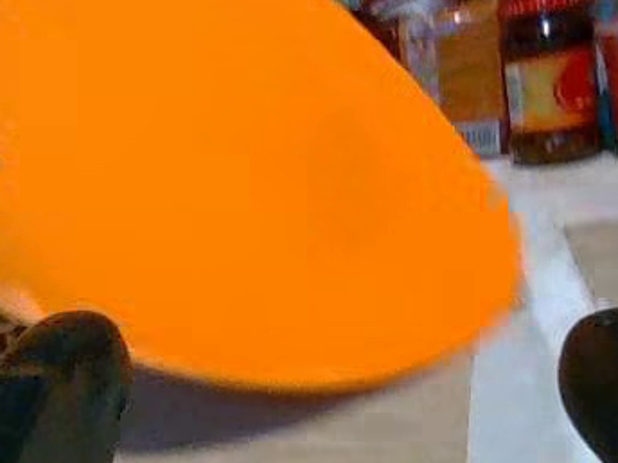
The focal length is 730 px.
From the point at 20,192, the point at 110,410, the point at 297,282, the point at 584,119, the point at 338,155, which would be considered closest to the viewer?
the point at 110,410

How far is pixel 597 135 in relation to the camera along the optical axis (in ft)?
1.617

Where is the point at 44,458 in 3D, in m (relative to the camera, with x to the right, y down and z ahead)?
(-0.027, 0.023, 0.070)

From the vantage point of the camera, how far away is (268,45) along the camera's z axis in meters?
0.307

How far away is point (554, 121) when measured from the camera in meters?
0.487

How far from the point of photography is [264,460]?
19.2cm

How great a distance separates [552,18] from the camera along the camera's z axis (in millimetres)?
474

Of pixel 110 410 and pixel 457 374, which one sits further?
pixel 457 374

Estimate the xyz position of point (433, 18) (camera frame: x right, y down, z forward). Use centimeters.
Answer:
(9.1, -15.5, 54.2)

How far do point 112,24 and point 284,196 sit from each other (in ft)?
0.291

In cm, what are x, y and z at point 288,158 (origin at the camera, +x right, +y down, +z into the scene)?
(-0.8, -2.7, 27.8)

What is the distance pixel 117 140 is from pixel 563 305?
166 millimetres

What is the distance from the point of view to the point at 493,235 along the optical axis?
0.292 metres

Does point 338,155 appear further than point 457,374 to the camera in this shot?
Yes

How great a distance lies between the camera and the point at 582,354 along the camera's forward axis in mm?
97

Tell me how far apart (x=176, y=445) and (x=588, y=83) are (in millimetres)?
388

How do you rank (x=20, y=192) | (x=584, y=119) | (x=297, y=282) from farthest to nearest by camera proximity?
(x=584, y=119)
(x=297, y=282)
(x=20, y=192)

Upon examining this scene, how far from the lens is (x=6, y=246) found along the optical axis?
184 mm

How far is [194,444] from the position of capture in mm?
206

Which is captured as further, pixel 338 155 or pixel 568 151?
pixel 568 151

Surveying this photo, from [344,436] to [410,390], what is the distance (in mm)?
30

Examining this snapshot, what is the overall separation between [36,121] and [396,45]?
0.375m

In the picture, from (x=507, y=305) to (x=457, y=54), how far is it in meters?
0.323
